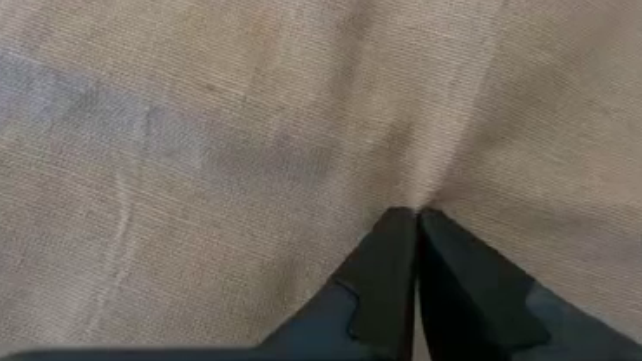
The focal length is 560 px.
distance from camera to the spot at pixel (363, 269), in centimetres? About 8 cm.
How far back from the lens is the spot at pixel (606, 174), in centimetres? About 11 cm.
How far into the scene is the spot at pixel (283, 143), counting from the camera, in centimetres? About 11 cm.
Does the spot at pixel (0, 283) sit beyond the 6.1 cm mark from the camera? Yes.
